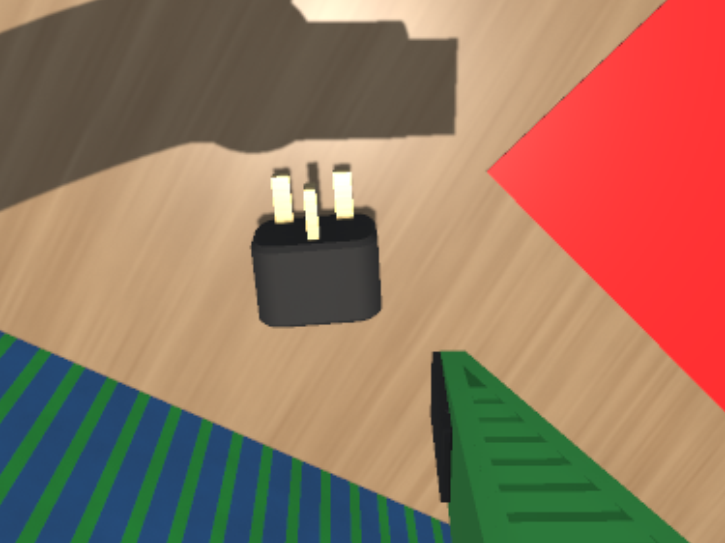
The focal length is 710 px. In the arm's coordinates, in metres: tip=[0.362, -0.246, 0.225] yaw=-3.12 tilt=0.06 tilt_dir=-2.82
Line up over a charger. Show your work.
Charger: pixel (316, 259)
Where the gripper would land: (270, 140)
Gap right in the image ~ 0.016 m
Gap up in the image ~ -0.034 m
Image right, in the arm's axes = (cos(yaw), sin(yaw)) = (cos(-3.12), sin(-3.12)) = (-1.000, -0.022)
Image up, in the arm's axes = (-sin(yaw), cos(yaw)) = (0.022, -1.000)
Move = gap right * image right + gap up * image up = 0.016 * (-1.000, -0.022) + (-0.034) * (0.022, -1.000) = (-0.017, 0.034) m
New position = tip + move = (0.362, -0.246) + (-0.017, 0.034) = (0.345, -0.212) m
Length of the move = sqrt((-0.017)**2 + 0.034**2) = 0.038 m
Lined up to begin with (within 0.02 m)? 0.038 >= 0.02, so no
